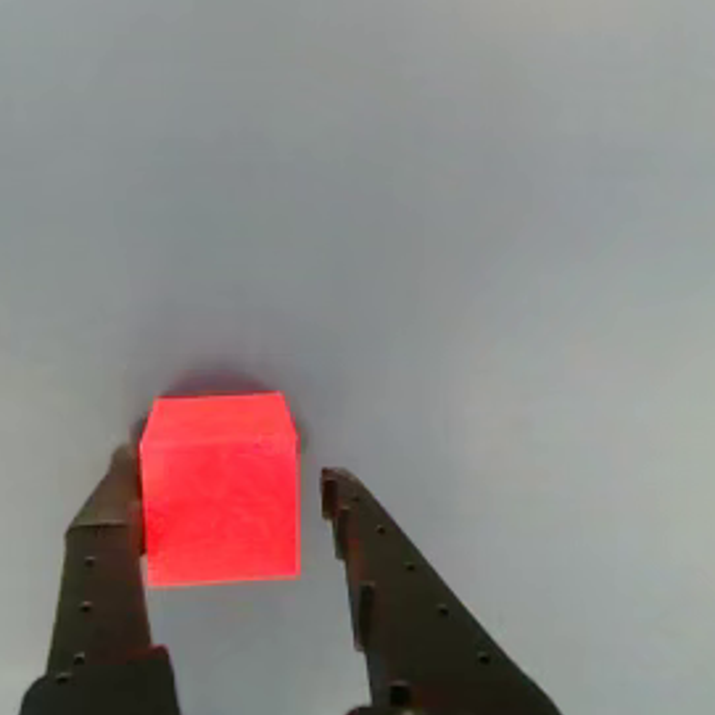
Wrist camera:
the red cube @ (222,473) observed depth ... 13.0 centimeters
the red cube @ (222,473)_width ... 3.1 centimeters
